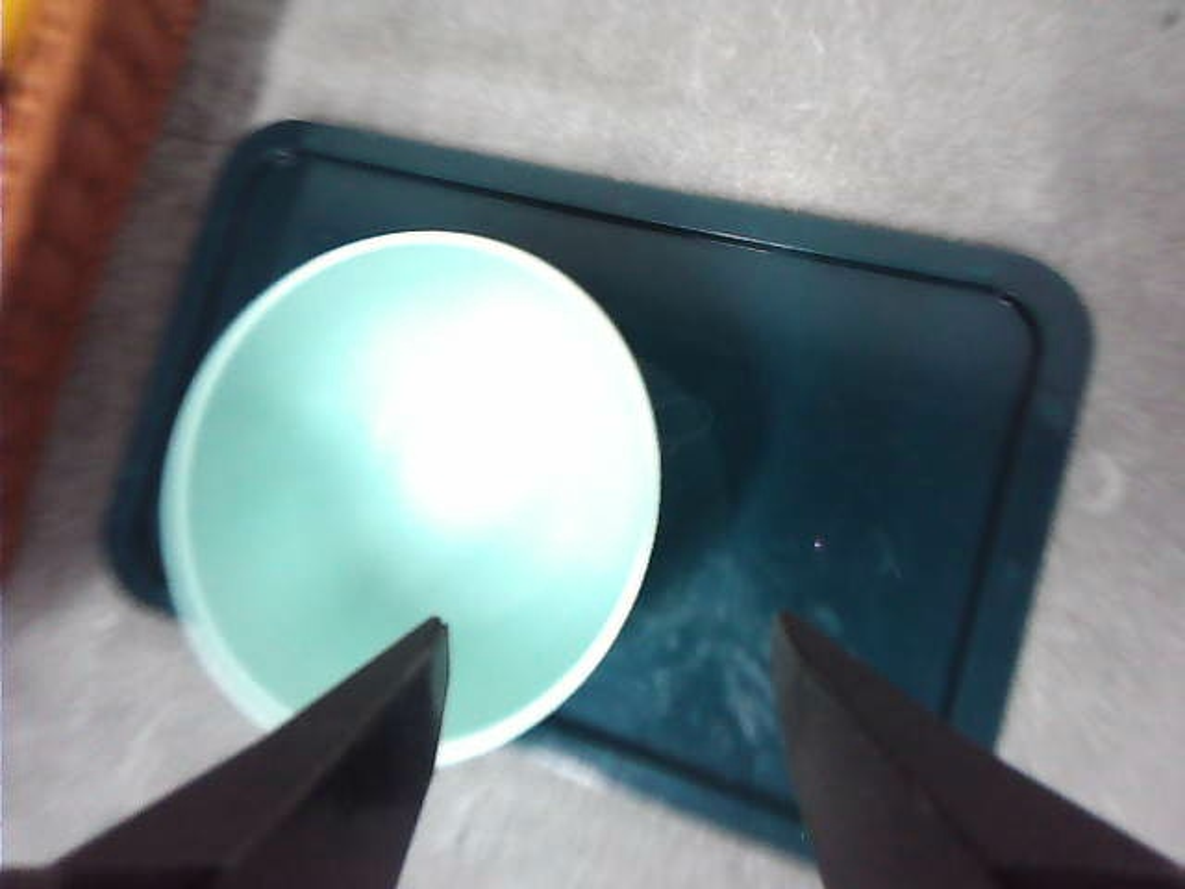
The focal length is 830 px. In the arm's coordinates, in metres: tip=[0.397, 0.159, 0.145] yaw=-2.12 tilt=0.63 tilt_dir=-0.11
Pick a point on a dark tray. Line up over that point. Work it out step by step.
Dark tray: pixel (871, 465)
Spot straight below the gripper: (724, 628)
Error right in the image ≈ 0.039 m
Error up in the image ≈ 0.043 m
Image right, in the arm's axes = (cos(yaw), sin(yaw)) = (cos(-2.12), sin(-2.12)) = (-0.522, -0.853)
Image up, in the arm's axes = (-sin(yaw), cos(yaw)) = (0.853, -0.522)
Move = error right * image right + error up * image up = 0.039 * (-0.522, -0.853) + 0.043 * (0.853, -0.522) = (0.016, -0.056) m
Target = tip + move = (0.397, 0.159) + (0.016, -0.056) = (0.413, 0.103) m
Distance to move = sqrt(0.016^2 + (-0.056)^2) = 0.058 m
Lined up before the move (within 0.02 m)? 0.058 >= 0.02, so no
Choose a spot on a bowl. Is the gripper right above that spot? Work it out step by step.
Bowl: pixel (410, 482)
Spot straight below the gripper: (724, 628)
Error right in the image ≈ -0.091 m
Error up in the image ≈ 0.041 m
Image right, in the arm's axes = (cos(yaw), sin(yaw)) = (cos(-2.12), sin(-2.12)) = (-0.522, -0.853)
Image up, in the arm's axes = (-sin(yaw), cos(yaw)) = (0.853, -0.522)
Move = error right * image right + error up * image up = -0.091 * (-0.522, -0.853) + 0.041 * (0.853, -0.522) = (0.082, 0.056) m
Target = tip + move = (0.397, 0.159) + (0.082, 0.056) = (0.479, 0.215) m
Distance to move = sqrt(0.082^2 + 0.056^2) = 0.099 m
Lined up (within 0.02 m)? 0.099 >= 0.02, so no
